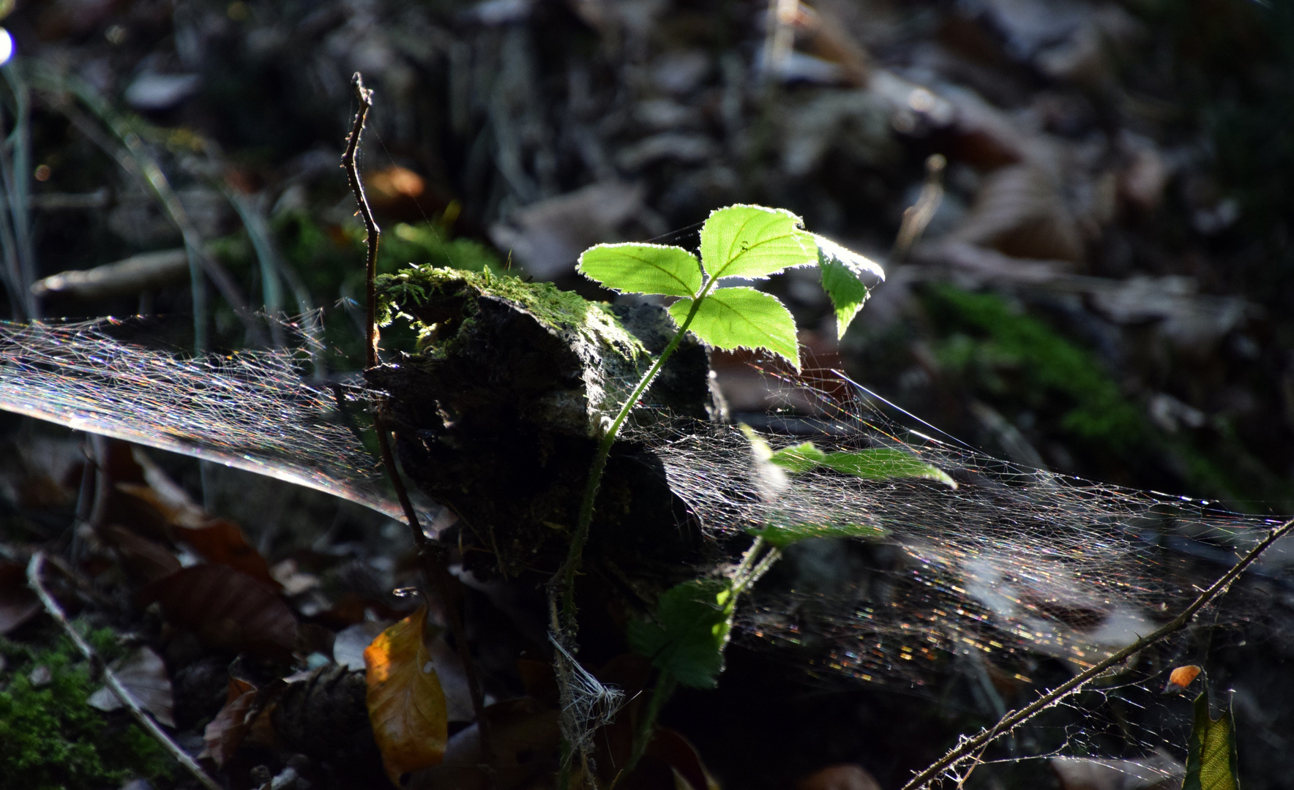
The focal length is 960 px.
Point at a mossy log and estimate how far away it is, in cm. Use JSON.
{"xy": [539, 422], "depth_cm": 22.6}
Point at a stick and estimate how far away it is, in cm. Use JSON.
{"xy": [383, 439], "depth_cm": 23.7}
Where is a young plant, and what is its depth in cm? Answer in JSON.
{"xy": [721, 330], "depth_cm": 22.3}
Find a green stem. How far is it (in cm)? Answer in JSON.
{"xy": [602, 467], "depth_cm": 21.6}
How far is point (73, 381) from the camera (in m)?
0.284
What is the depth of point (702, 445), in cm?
25.6
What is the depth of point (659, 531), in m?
0.256
